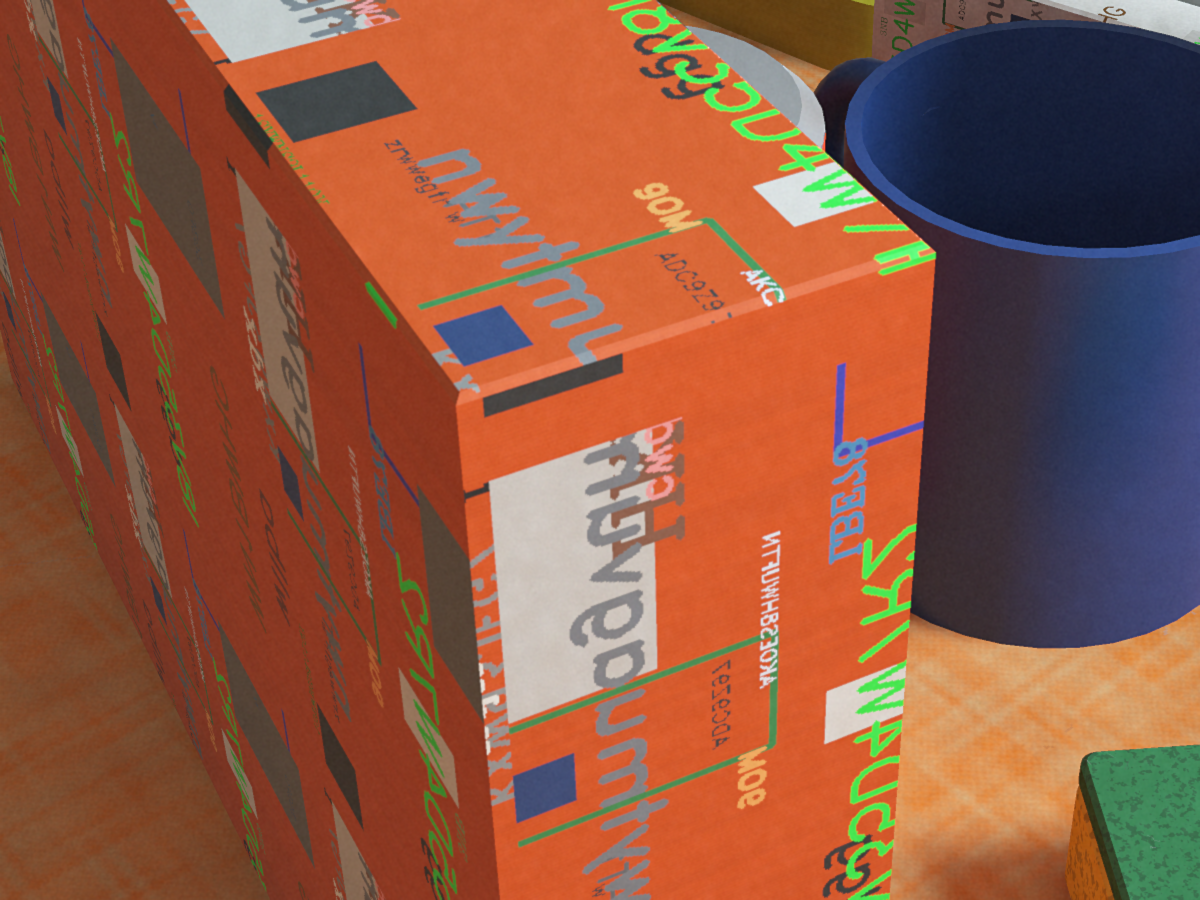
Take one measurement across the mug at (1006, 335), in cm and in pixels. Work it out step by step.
True size ~ 12.6 cm
Endpoints: (1006, 22), (1006, 644)
Size in pixels = 644 - 22 = 622 px
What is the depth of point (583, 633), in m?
0.24
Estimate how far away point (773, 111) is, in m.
0.25
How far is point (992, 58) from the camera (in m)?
0.47
